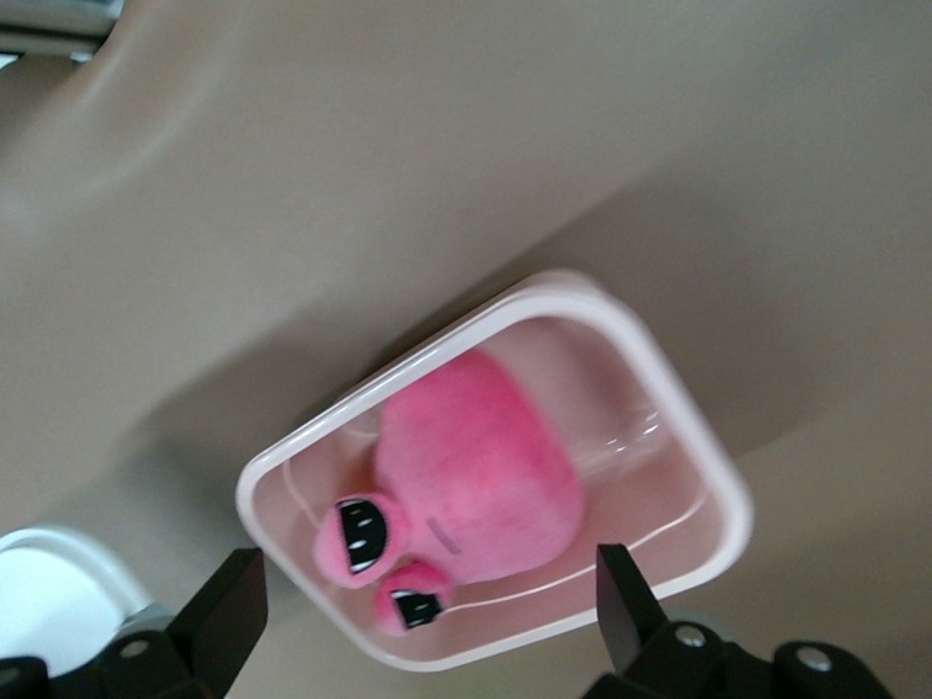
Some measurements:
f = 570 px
I need to move sideways to line up with the pink plush toy, and the move is 2 cm right.
By my estimate, the pink plush toy is 38 cm from the camera.
